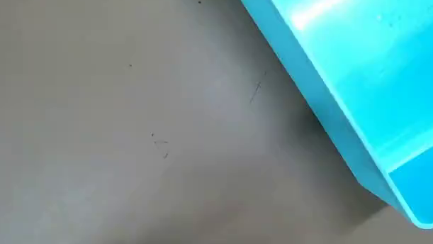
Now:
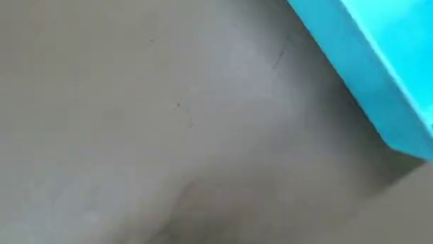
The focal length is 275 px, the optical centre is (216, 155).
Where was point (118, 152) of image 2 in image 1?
[89, 181]
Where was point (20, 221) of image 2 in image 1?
out of view
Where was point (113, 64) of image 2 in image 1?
[87, 92]
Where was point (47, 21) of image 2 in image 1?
[21, 45]
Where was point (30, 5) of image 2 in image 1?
[4, 28]
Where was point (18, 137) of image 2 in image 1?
out of view
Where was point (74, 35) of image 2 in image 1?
[49, 61]
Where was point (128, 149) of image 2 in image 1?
[99, 178]
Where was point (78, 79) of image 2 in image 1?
[51, 106]
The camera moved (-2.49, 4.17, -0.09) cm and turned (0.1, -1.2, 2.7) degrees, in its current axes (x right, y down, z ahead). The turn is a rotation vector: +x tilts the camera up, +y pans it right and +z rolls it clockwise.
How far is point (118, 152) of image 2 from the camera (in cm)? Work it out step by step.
Match in image 1: (89, 181)
Lens distortion: small
Without the rotation = (89, 181) rotated by (-0.1, 1.2, -2.7) degrees = (97, 187)
Parallax in y = 187 - 152 = 35 px
Pixels from centre = 187 - 155 = 32 px
Depth = (focal length · move down - pixels from centre · move ahead) / parallax = (275 · 4.17 - 32 · (-0.09)) / 35 = (1146.75 - (-2.88)) / 35 = 1149.63 / 35 = 32.8 cm
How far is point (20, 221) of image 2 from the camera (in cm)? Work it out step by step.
Match in image 1: out of view, so can't triangulate
Depth ≈ 34.0 cm
